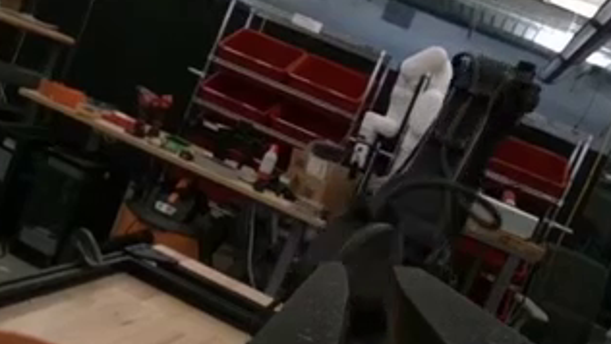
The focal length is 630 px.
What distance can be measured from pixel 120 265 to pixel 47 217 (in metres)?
2.178

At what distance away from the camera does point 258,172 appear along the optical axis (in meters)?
3.140

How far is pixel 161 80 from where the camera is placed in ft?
13.231

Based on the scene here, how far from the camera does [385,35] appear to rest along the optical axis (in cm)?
474.1

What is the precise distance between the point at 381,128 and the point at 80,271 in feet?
7.162

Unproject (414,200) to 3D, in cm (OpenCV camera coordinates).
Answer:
(7.3, 1.9, 42.0)

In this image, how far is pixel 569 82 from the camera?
445.8 cm

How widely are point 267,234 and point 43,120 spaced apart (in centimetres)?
129.6

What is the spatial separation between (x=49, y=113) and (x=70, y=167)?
597mm

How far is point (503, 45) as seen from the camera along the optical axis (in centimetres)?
462.6

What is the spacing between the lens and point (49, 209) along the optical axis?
279.9cm

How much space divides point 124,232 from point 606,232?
3216 millimetres

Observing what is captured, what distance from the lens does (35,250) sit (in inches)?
110.29

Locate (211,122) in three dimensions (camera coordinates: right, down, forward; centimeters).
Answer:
(-52.5, -27.5, 353.5)

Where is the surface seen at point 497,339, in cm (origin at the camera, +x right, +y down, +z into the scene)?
(2.3, 2.0, 7.4)

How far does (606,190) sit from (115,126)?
10.788ft

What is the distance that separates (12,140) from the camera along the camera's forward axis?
111.28 inches

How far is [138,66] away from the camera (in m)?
4.046
